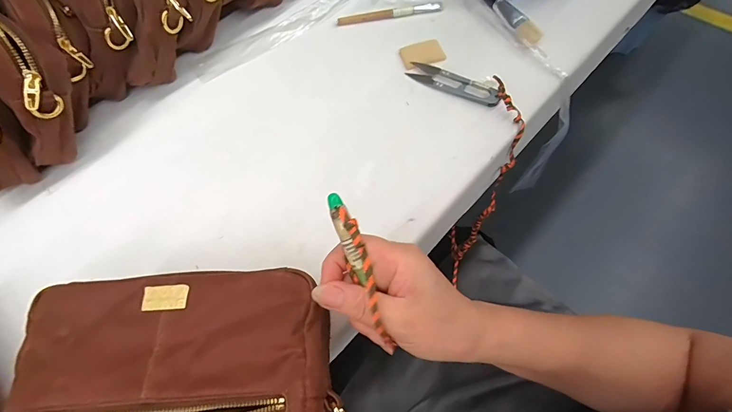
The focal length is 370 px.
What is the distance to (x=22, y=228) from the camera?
1.135 feet

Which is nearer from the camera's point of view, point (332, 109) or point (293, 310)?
point (293, 310)

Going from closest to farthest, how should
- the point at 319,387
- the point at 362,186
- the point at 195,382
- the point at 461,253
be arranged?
1. the point at 195,382
2. the point at 319,387
3. the point at 362,186
4. the point at 461,253

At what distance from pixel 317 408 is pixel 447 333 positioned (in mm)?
92

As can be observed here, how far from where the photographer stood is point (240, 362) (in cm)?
21.9

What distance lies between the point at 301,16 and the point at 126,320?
0.392m

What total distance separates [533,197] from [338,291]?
131.1 centimetres

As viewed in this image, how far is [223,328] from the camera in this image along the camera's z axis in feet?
0.749

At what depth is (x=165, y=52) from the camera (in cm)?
37.7

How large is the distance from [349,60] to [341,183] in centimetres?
17.0

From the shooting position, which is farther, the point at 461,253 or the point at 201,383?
the point at 461,253

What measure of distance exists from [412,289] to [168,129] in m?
0.330

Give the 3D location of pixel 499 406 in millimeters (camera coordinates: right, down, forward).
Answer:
(158, 237, 433)

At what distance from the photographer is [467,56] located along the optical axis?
441 mm

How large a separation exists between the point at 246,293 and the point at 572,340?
241 millimetres

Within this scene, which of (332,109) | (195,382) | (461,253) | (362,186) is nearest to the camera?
(195,382)

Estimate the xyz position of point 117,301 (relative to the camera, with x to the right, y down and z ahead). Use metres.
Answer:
(-0.158, 0.060, 0.232)

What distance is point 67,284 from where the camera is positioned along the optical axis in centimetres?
24.7

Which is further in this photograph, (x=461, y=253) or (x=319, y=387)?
(x=461, y=253)

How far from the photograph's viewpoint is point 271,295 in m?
0.241

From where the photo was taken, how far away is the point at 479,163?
354mm

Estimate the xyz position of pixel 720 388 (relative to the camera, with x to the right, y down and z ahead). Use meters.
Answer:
(0.241, 0.124, 0.249)

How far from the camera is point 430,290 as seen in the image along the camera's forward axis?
23.4 centimetres
